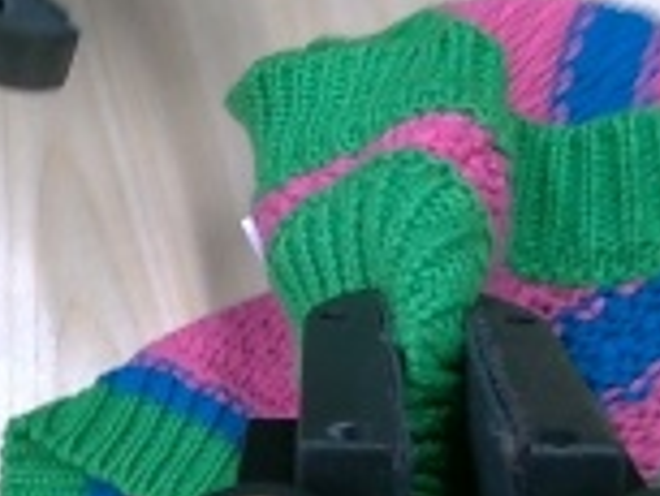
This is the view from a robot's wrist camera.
Q1. What distance separates the spot at (15, 485) from the camera?
1. 11.8 centimeters 2. 17.4 centimeters 3. 25.5 centimeters 4. 8.1 centimeters
A1. 2

Q2. Estimate how far from the lens the spot at (79, 153) is.
1. 40.7 centimeters 2. 21.4 centimeters 3. 77.1 centimeters 4. 146.2 centimeters
A2. 2

Q3. How far off is the spot at (45, 455) from the spot at (166, 342)?
1. 5.8 centimeters 2. 20.2 centimeters 3. 3.1 centimeters 4. 10.8 centimeters
A3. 3

Q4. Tell me the distance from the viewpoint to the spot at (148, 347).
1. 33.5 centimeters 2. 17.9 centimeters 3. 9.6 centimeters 4. 62.7 centimeters
A4. 2

Q5. When you look at this photo, can you tell me which of the two, the spot at (144, 222) or the spot at (45, 455), is positioned farther away from the camera that took it?
1. the spot at (45, 455) 2. the spot at (144, 222)
A5. 2

Q6. Camera-to-spot at (166, 342) range?
1. 12.3 centimeters 2. 17.9 centimeters
A6. 2

Q7. Depth of the spot at (84, 325) from the viewer?
1. 19.4 centimeters 2. 42.0 centimeters 3. 90.9 centimeters 4. 9.0 centimeters
A7. 1

